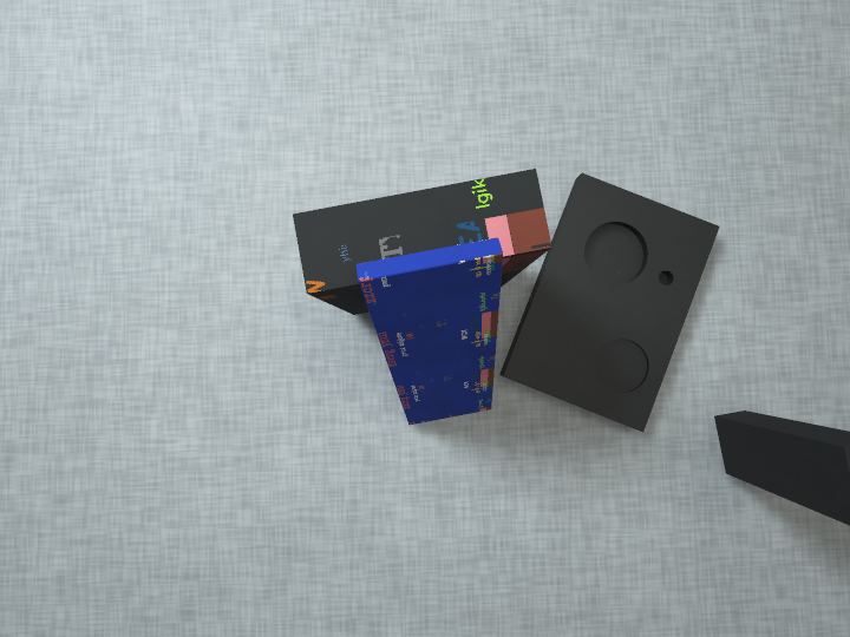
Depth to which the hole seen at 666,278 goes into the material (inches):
0.4
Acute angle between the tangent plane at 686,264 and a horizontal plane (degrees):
0
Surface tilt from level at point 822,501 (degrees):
90
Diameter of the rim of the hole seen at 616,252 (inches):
2.0
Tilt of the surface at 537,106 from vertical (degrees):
90
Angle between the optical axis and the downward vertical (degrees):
3
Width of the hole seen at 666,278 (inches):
0.5
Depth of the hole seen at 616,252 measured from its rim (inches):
0.3
